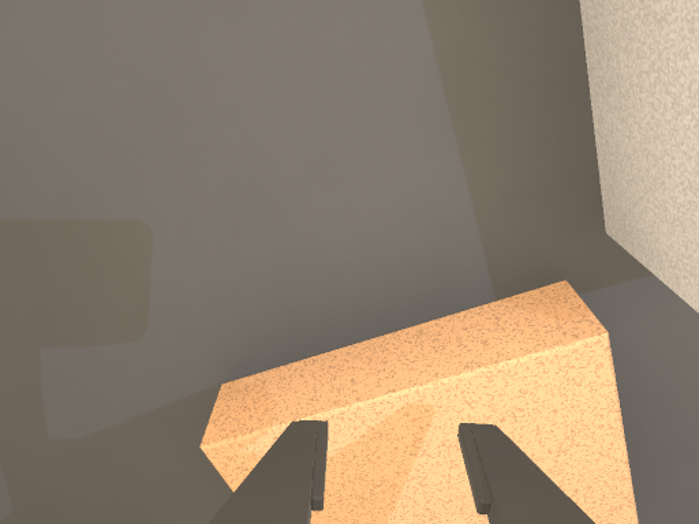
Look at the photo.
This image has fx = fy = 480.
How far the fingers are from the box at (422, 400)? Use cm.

2.0 cm

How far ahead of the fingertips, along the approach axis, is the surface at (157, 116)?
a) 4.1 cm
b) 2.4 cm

a)

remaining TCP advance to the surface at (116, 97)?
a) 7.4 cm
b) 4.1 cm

b)

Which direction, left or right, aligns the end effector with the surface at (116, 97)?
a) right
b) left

b)

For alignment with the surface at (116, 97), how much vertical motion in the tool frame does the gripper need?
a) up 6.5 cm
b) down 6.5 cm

a)

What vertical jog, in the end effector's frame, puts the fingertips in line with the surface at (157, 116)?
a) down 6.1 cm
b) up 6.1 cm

b)

